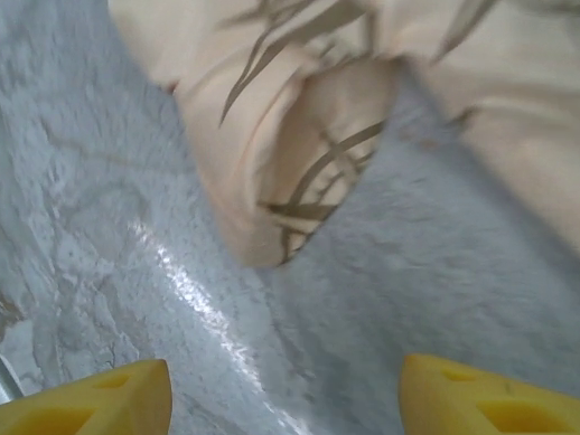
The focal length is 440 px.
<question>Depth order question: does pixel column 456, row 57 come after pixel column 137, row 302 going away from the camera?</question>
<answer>No</answer>
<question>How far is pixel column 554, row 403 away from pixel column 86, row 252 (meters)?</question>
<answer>0.152 m</answer>
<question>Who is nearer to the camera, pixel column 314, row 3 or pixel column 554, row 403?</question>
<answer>Pixel column 554, row 403</answer>
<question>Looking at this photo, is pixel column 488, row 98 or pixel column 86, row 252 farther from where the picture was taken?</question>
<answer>Pixel column 86, row 252</answer>
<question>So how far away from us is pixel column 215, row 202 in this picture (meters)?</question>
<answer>0.136 m</answer>
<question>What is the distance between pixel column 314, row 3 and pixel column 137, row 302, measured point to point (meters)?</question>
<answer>0.115 m</answer>
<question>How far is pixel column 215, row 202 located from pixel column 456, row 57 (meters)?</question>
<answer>0.081 m</answer>
